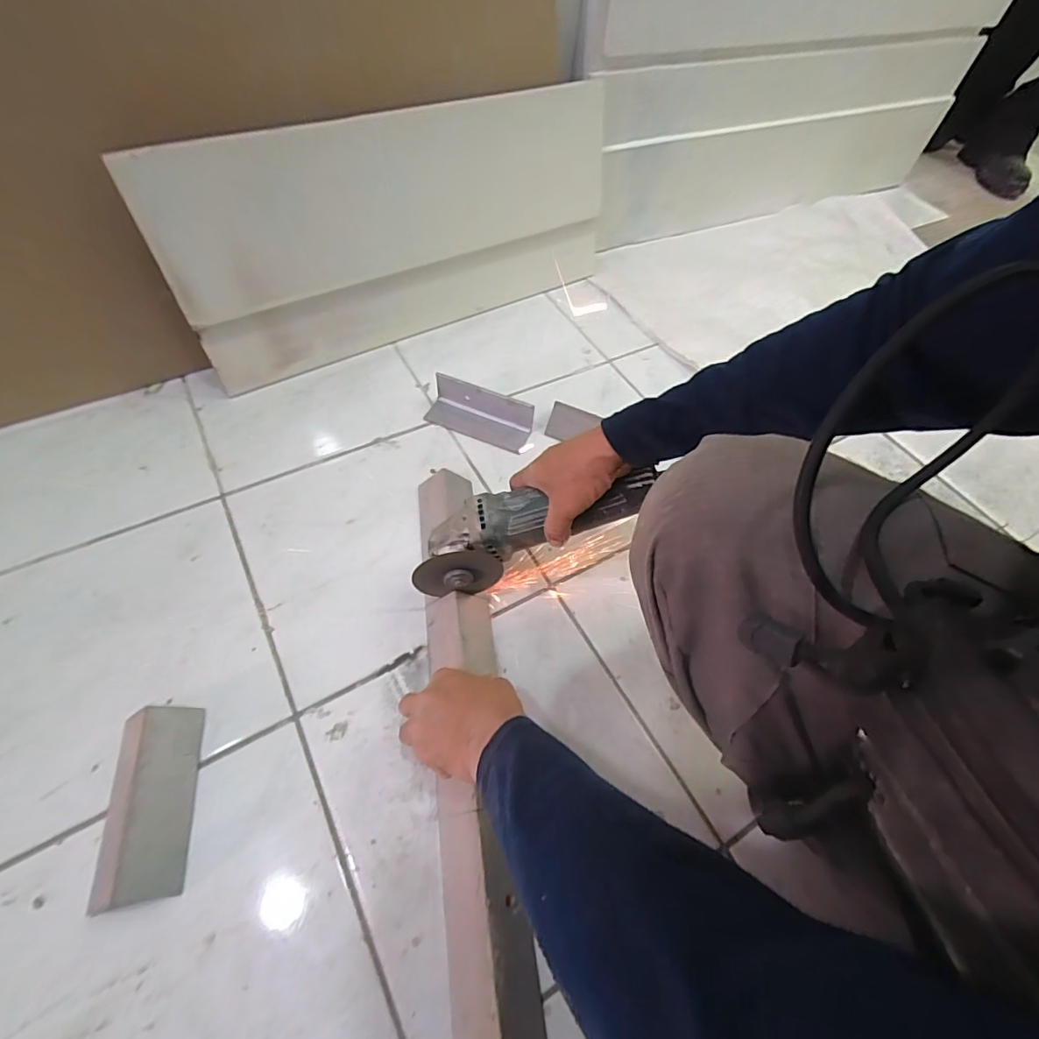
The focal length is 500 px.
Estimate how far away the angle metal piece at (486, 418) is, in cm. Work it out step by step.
Edges: (435, 398), (531, 433)
Real span ≈ 14.5 cm
Span in pixels = √((531 − 435)² + (433 − 398)²) = 102 px
Depth = focal length × real span / span in pixels = 500 × 14.5 / 102 = 71.1 cm
